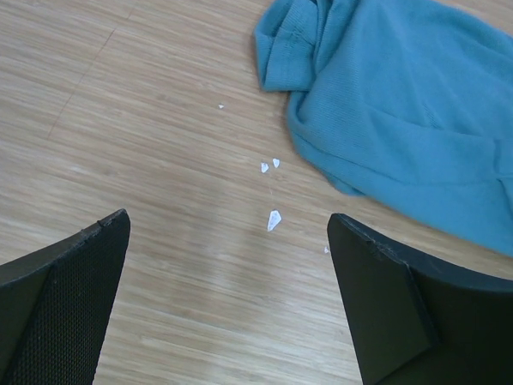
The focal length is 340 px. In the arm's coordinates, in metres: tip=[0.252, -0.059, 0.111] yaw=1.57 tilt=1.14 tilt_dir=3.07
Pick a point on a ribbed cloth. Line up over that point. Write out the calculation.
Ribbed cloth: at (397, 80)
Where the gripper would land: (211, 241)
Error right in the picture ≈ 0.159 m
Error up in the picture ≈ 0.141 m
Picture right, in the arm's axes = (cos(yaw), sin(yaw)) = (cos(1.57), sin(1.57)) = (0.001, 1.000)
Picture up, in the arm's axes = (-sin(yaw), cos(yaw)) = (-1.000, 0.001)
Move = error right * picture right + error up * picture up = 0.159 * (0.001, 1.000) + 0.141 * (-1.000, 0.001) = (-0.141, 0.159) m
Target = tip + move = (0.252, -0.059) + (-0.141, 0.159) = (0.111, 0.100) m
Distance to move = sqrt((-0.141)^2 + 0.159^2) = 0.213 m
Already lined up (within 0.02 m)? 0.213 >= 0.02, so no
